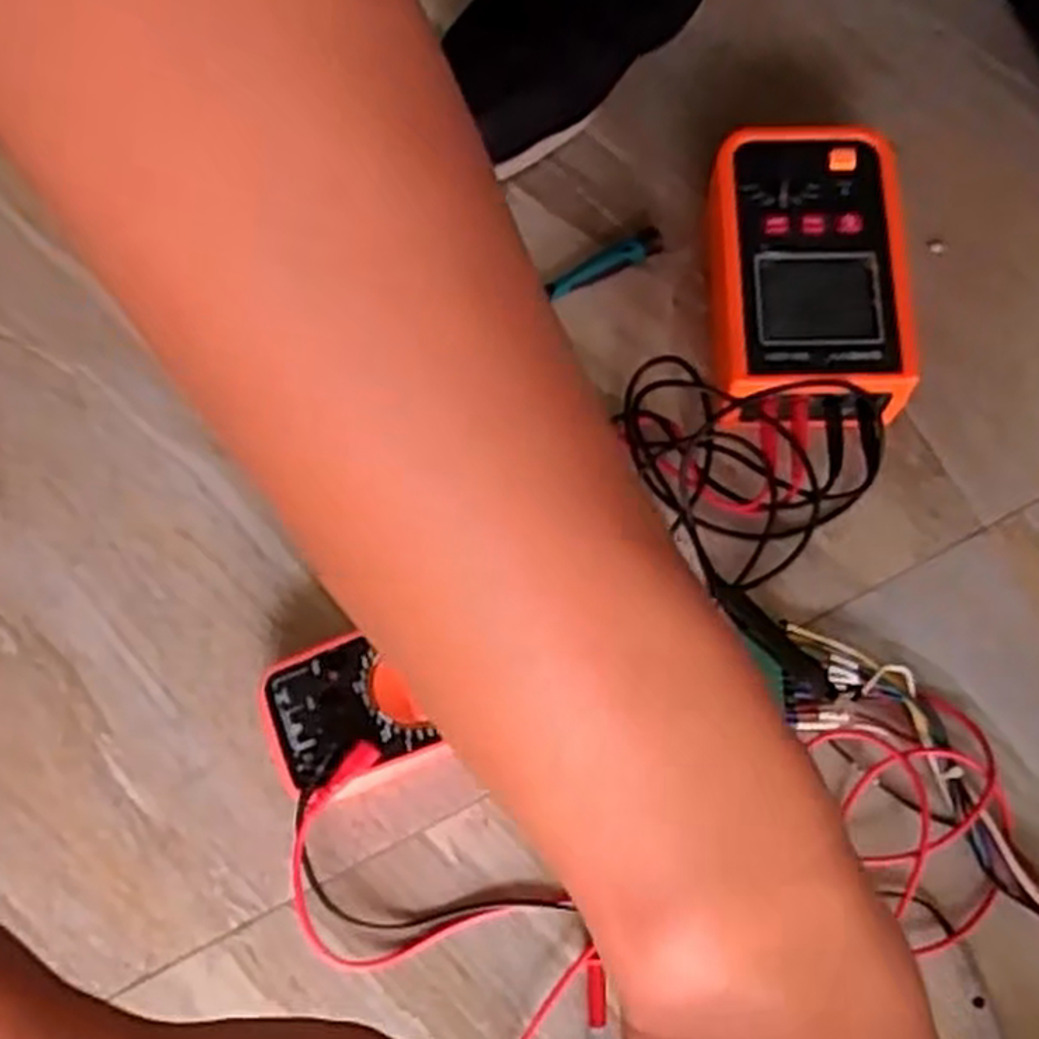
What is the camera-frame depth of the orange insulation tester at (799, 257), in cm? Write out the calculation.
Edges: (883, 138), (883, 419)
Physical size across the line of sight ≈ 16.2 cm
Size in the image = 419 - 138 = 281 px
Focal length ≈ 1090 px
Distance = focal length · physical size / size in the image = 1090 · 16.2 / 281 = 62.8 cm
